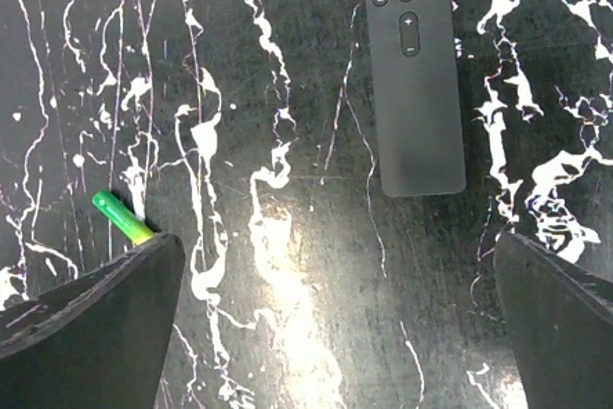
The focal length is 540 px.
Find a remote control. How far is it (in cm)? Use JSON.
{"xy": [410, 35], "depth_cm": 24.0}
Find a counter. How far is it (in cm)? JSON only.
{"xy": [315, 395], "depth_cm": 27.6}
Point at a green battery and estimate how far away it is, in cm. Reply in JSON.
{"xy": [122, 216], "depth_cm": 28.8}
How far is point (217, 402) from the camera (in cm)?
28.9
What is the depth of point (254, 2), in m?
0.272
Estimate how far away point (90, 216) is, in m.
0.303
